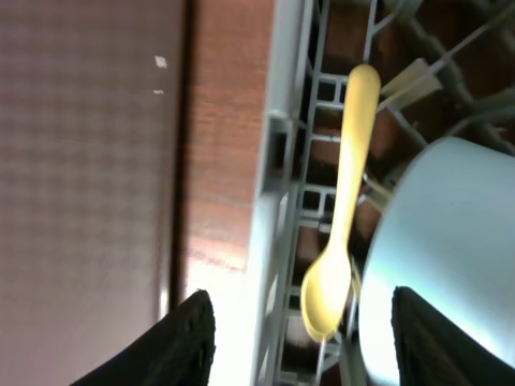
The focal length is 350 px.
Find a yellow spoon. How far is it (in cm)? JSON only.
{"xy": [326, 280], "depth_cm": 20.2}
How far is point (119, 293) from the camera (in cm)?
24.5
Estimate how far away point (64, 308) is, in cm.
24.9
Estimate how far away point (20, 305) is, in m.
0.251
